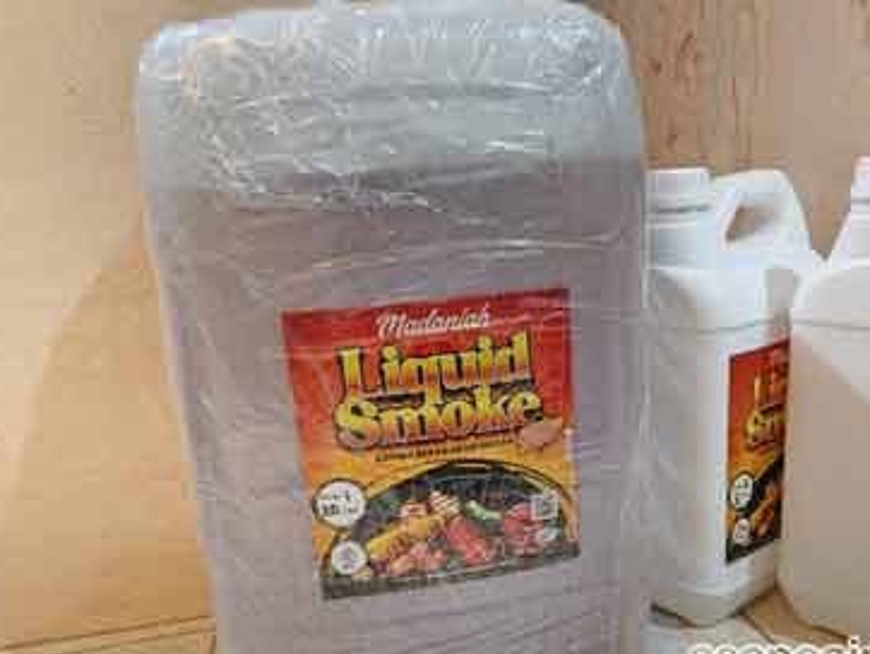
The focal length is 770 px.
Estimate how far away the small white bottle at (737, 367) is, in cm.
59.5
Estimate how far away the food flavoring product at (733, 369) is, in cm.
59.5
